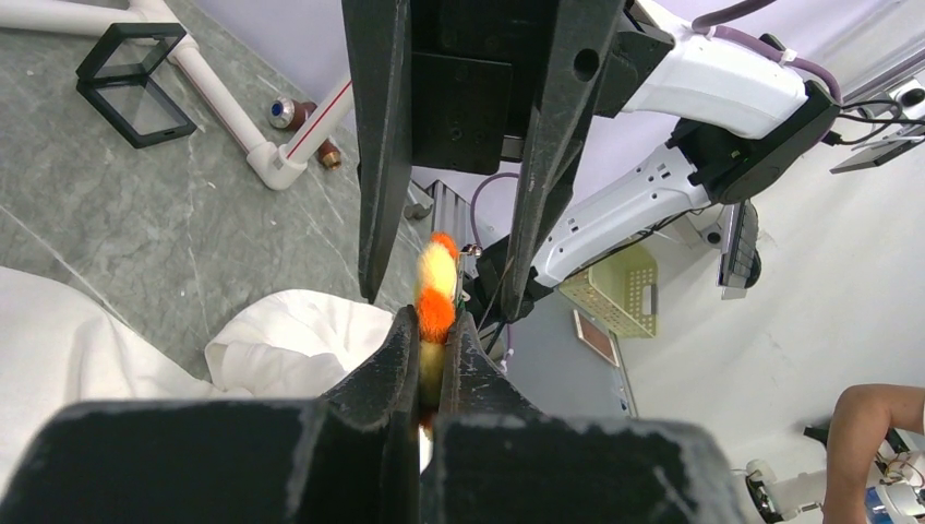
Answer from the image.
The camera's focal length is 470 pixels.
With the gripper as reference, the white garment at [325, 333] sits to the left.
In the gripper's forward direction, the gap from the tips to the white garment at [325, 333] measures 14.9 centimeters.
